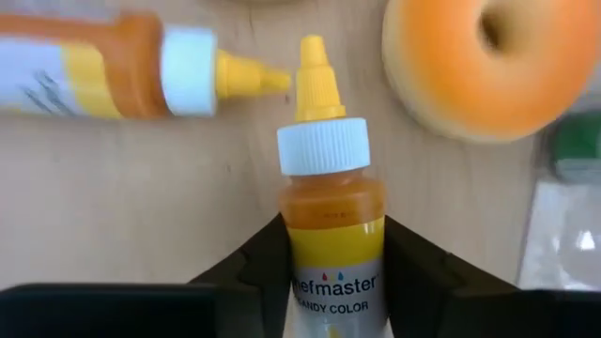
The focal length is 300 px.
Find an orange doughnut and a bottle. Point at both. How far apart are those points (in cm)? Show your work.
Orange doughnut: pixel (489, 60), depth ≈ 10.8 cm
Bottle: pixel (332, 198), depth ≈ 8.0 cm
Offset in the image plane ≈ 7.5 cm
Depth offset = 10.8 - 8.0 = 2.8 cm
Distance = √(offset in the image plane² + depth offset²) = √(7.5² + 2.8²) = 8.0 cm
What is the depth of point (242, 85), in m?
0.100
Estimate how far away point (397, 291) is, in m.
0.080
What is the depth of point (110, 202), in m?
0.115
